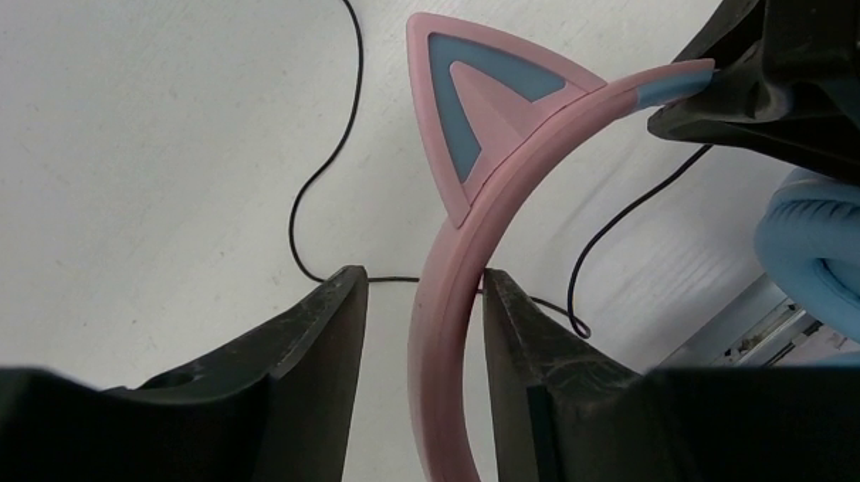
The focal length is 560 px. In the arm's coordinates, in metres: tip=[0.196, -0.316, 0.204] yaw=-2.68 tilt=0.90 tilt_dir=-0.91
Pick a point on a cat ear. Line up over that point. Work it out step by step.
Cat ear: pixel (486, 85)
Going straight down, the gripper lands at: (512, 244)
Gap right in the picture ≈ 0.021 m, after correcting for the viewing angle (in raw pixels, the point is left of the landing spot)
Gap up in the picture ≈ 0.047 m
Picture right, in the arm's axes = (cos(yaw), sin(yaw)) = (cos(-2.68), sin(-2.68)) = (-0.895, -0.445)
Picture up, in the arm's axes = (-sin(yaw), cos(yaw)) = (0.445, -0.895)
Move = gap right * picture right + gap up * picture up = 0.021 * (-0.895, -0.445) + 0.047 * (0.445, -0.895) = (0.002, -0.051) m
Goal = tip + move = (0.196, -0.316) + (0.002, -0.051) = (0.198, -0.367) m
Distance to move = sqrt(0.002^2 + (-0.051)^2) = 0.051 m
Lined up before the move (within 0.02 m)? 0.051 >= 0.02, so no
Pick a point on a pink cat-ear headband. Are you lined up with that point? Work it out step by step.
Pink cat-ear headband: pixel (504, 107)
Going straight down, the gripper lands at: (512, 244)
Gap right in the picture ≈ 0.025 m
Gap up in the picture ≈ 0.041 m
Picture right, in the arm's axes = (cos(yaw), sin(yaw)) = (cos(-2.68), sin(-2.68)) = (-0.895, -0.445)
Picture up, in the arm's axes = (-sin(yaw), cos(yaw)) = (0.445, -0.895)
Move = gap right * picture right + gap up * picture up = 0.025 * (-0.895, -0.445) + 0.041 * (0.445, -0.895) = (-0.004, -0.048) m
Goal = tip + move = (0.196, -0.316) + (-0.004, -0.048) = (0.192, -0.364) m
Distance to move = sqrt((-0.004)^2 + (-0.048)^2) = 0.048 m
Lined up (within 0.02 m)? 0.048 >= 0.02, so no
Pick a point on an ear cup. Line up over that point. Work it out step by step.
Ear cup: pixel (829, 237)
Going straight down, the gripper lands at: (512, 244)
Gap right in the picture ≈ 0.113 m
Gap up in the picture ≈ 0.011 m
Picture right, in the arm's axes = (cos(yaw), sin(yaw)) = (cos(-2.68), sin(-2.68)) = (-0.895, -0.445)
Picture up, in the arm's axes = (-sin(yaw), cos(yaw)) = (0.445, -0.895)
Move = gap right * picture right + gap up * picture up = 0.113 * (-0.895, -0.445) + 0.011 * (0.445, -0.895) = (-0.096, -0.060) m
Goal = tip + move = (0.196, -0.316) + (-0.096, -0.060) = (0.100, -0.376) m
Distance to move = sqrt((-0.096)^2 + (-0.060)^2) = 0.113 m
Lined up before the move (within 0.02 m)? 0.113 >= 0.02, so no
